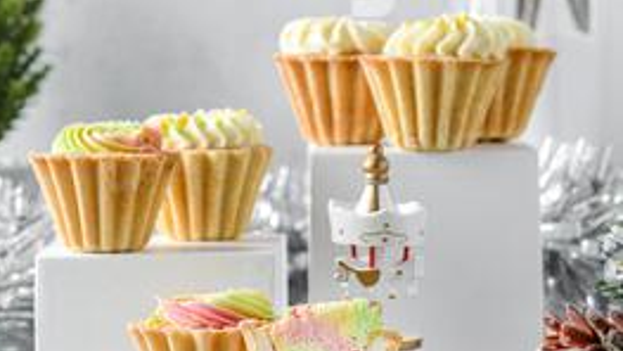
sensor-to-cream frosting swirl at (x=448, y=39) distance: 141 cm
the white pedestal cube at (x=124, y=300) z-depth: 137 cm
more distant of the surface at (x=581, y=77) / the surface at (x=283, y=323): The surface at (x=581, y=77)
